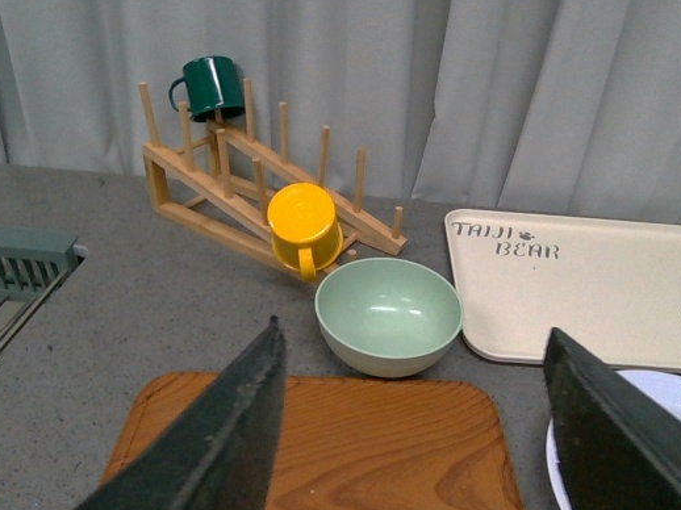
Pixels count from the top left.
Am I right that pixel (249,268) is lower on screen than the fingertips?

no

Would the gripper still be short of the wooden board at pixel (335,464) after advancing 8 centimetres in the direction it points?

yes

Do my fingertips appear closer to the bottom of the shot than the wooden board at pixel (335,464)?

no

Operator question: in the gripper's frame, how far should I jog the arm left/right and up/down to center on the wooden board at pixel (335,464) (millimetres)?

left by 29 and down by 271

